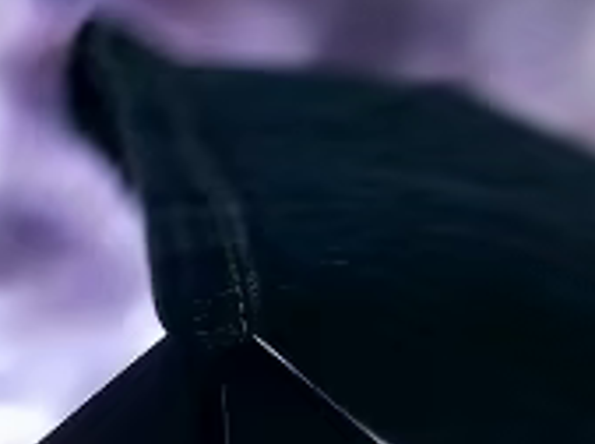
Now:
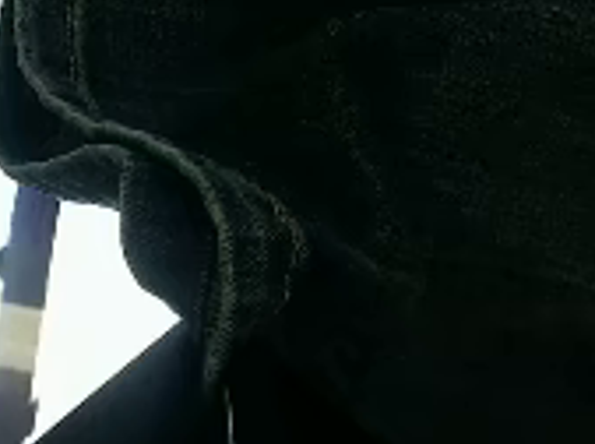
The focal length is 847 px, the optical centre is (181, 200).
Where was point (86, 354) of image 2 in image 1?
out of view
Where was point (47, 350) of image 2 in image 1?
out of view
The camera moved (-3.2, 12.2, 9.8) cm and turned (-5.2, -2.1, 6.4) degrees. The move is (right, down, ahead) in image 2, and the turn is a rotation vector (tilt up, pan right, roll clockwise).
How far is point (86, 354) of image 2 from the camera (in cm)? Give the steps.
In image 1: out of view, so can't triangulate
Depth by eye ≈ 27.4 cm
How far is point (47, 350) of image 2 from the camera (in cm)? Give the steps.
In image 1: out of view, so can't triangulate
Depth by eye ≈ 27.4 cm
